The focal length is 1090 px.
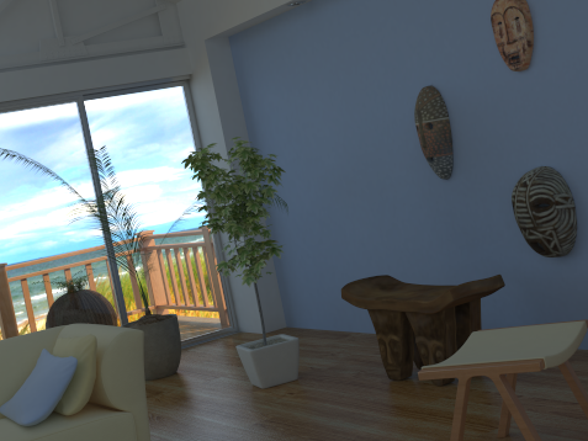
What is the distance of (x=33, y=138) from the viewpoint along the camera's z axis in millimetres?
7682

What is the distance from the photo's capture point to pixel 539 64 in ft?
17.6

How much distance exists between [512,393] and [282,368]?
8.53 feet

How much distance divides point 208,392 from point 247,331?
1969 mm

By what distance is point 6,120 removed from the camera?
24.9ft

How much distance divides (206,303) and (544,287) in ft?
10.9

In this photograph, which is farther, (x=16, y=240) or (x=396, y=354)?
(x=16, y=240)

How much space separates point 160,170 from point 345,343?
2.12 metres

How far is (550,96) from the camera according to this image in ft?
17.5

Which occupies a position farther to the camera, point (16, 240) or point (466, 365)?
point (16, 240)

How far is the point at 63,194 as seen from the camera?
7772mm

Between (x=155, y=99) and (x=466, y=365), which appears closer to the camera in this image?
(x=466, y=365)

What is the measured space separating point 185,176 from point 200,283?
82 cm

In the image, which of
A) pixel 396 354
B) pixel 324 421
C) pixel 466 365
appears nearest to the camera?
pixel 466 365

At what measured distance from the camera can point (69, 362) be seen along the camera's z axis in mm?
4607

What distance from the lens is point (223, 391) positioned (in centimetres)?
630

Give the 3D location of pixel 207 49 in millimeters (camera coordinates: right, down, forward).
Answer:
(-633, -1253, 7971)

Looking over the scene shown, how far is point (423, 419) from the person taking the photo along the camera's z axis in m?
4.81

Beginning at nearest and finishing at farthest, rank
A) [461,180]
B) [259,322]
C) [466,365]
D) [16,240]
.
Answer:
1. [466,365]
2. [461,180]
3. [16,240]
4. [259,322]

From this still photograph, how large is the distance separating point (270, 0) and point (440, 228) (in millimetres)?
1922

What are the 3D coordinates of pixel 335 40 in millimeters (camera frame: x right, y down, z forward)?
(264, -1139, 6842)

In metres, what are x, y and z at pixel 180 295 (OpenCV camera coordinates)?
(-0.85, 0.56, 8.23)

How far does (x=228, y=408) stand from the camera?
19.1ft
